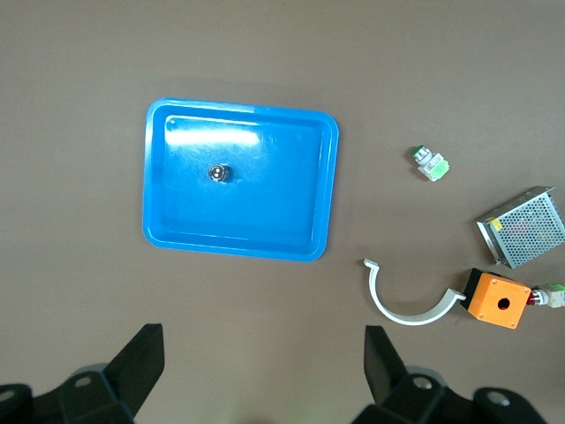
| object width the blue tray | 13.0 inches |
